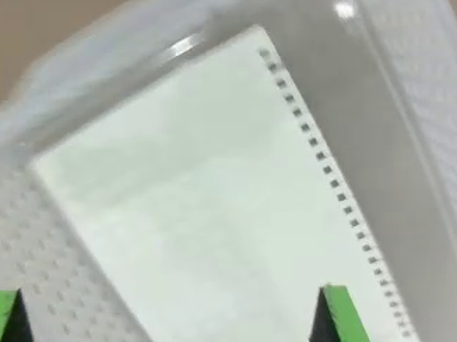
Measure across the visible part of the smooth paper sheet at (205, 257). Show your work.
True size ~ 13.8 cm
Edge pixels: (123, 302), (345, 182)
Size in the image = sqrt((345 - 123)**2 + (302 - 182)**2) = 252 px
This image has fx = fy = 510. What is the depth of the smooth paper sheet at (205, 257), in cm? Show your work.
Depth = focal length * true size / size in the image = 510 * 13.8 / 252 = 27.9 cm
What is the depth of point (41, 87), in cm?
18.0
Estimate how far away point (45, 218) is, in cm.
25.5
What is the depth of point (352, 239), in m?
0.262
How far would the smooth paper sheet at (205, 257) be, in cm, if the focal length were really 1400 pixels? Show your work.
Depth = focal length * true size / size in the image = 1400 * 13.8 / 252 = 76.7 cm
